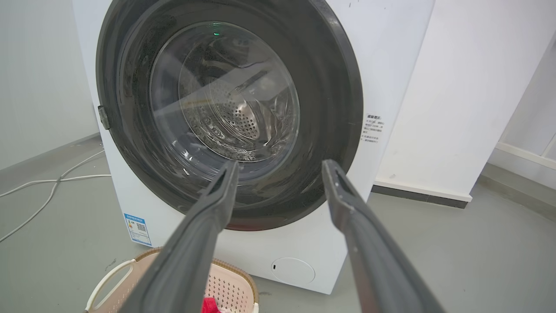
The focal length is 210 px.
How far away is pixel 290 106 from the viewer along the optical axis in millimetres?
386

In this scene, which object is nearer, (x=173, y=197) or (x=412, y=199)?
(x=173, y=197)

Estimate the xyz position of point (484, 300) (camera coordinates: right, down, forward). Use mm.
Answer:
(608, 430, 577)

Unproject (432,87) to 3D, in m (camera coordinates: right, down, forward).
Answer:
(0.608, -0.257, 0.813)

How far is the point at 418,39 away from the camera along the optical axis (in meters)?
0.297

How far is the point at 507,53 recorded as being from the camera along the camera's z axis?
70.9 centimetres

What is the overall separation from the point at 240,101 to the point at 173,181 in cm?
23.4

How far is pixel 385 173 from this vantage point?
3.315 feet

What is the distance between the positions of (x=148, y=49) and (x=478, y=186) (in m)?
1.616

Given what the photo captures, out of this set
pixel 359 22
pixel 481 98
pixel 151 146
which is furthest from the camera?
pixel 481 98

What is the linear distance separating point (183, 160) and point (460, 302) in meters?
0.843

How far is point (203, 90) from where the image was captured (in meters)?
0.447

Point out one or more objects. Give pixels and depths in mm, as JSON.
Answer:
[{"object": "basket", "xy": [225, 282], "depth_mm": 501}]

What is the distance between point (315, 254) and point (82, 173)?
116.2 cm

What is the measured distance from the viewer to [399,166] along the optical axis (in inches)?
38.56

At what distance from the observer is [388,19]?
0.966 ft

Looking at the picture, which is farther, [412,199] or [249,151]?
[412,199]

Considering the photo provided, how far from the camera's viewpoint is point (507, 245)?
2.538ft
